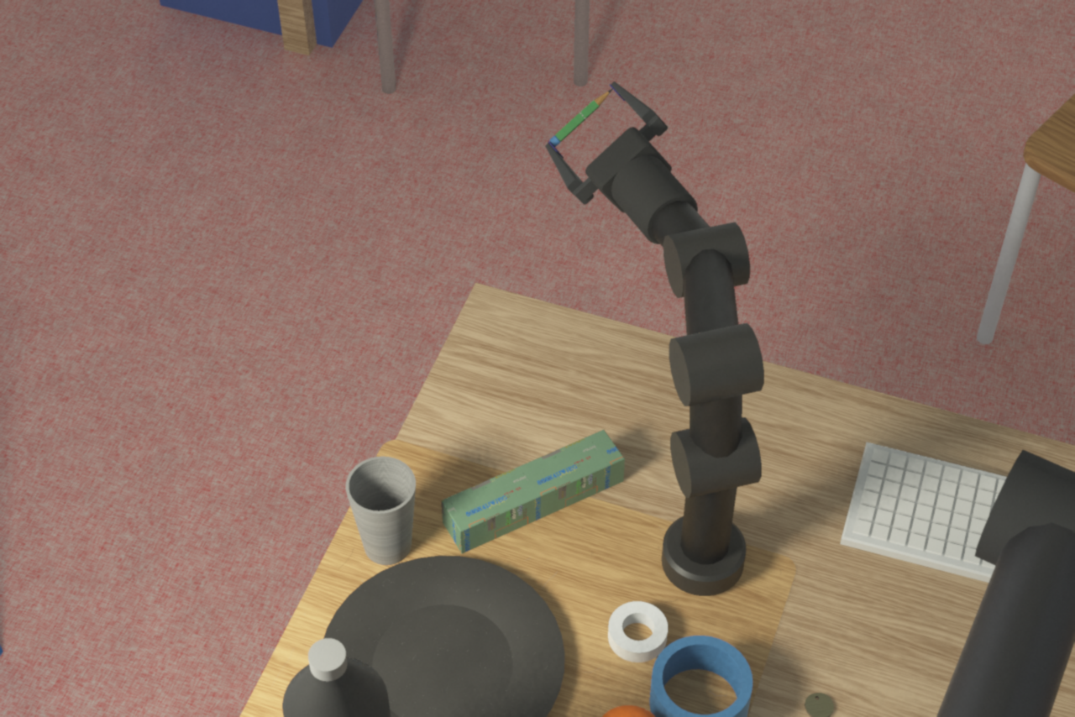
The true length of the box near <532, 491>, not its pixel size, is 0.2 meters.
